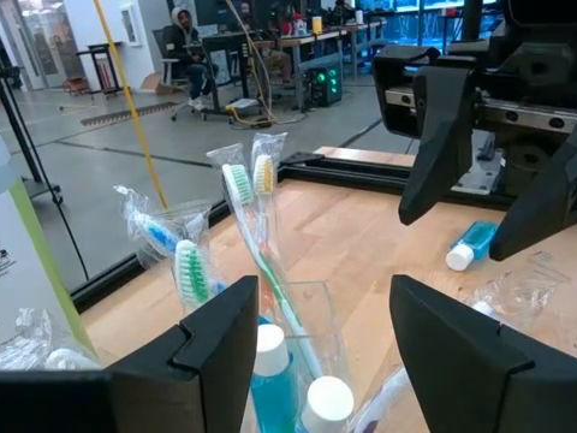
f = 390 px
1. What's the camera depth reading for the spot at [364, 270], in millimeters? No need to be exact.
435
2. How much distance separates the camera from the spot at [39, 306], in millimeters? No need to be exact.
250
3. please estimate depth for the spot at [471, 397]
In millimeters, please. No need to be exact.
68
4. In this picture, how far from the camera is the spot at [143, 105], in millimeters? No need to be exact.
5303
